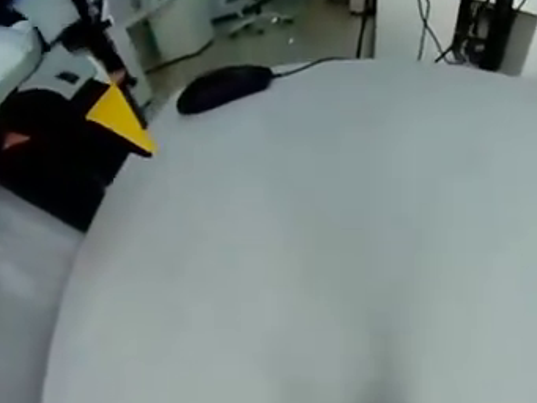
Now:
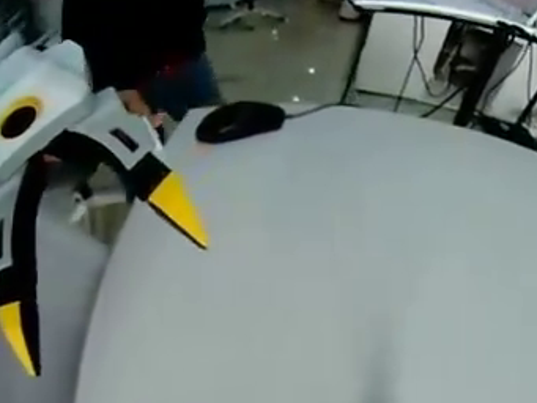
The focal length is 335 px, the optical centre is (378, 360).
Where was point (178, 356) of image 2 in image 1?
[136, 341]
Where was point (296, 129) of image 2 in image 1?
[287, 88]
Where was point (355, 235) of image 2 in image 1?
[352, 177]
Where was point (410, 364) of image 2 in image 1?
[430, 333]
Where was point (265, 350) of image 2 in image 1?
[231, 324]
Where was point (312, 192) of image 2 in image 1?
[301, 140]
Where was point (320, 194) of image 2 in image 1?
[310, 140]
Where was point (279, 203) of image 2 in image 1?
[261, 156]
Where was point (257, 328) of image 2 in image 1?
[223, 298]
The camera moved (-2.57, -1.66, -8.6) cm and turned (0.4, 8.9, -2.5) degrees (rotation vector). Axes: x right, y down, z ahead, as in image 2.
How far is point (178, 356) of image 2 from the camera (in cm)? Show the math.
In image 1: (136, 341)
Lens distortion: too large to triangulate
Depth by eye ≈ 24.3 cm
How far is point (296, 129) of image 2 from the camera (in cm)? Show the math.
In image 1: (287, 88)
Lens distortion: too large to triangulate
Depth by eye ≈ 33.7 cm
